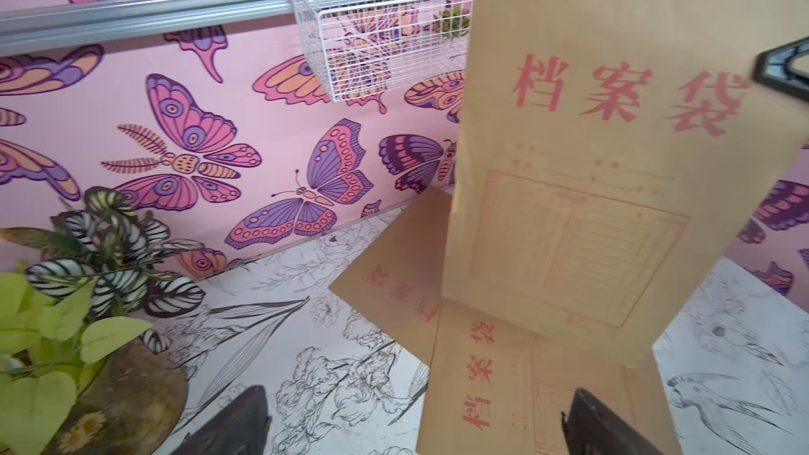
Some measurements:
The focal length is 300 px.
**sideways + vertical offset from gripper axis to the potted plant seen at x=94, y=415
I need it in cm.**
left: 33.8 cm, down: 21.5 cm

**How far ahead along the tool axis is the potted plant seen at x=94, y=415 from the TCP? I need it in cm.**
14.0 cm

